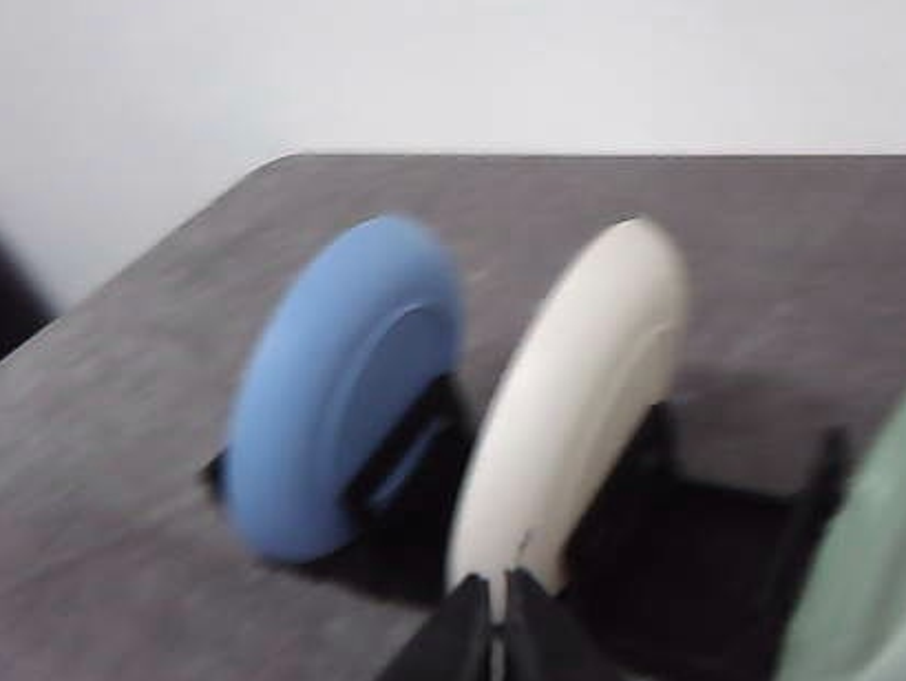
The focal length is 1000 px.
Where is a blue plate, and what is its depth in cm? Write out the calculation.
Location: (365, 330)
Edges: (243, 538), (429, 232)
Span in the image = √((429 − 243)² + (538 − 232)²) = 358 px
Actual span ≈ 18.3 cm
Depth = focal length × actual span / span in the image = 1000 × 18.3 / 358 = 51.1 cm
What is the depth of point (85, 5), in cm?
116.1
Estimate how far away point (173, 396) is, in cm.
79.8
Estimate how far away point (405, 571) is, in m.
0.540
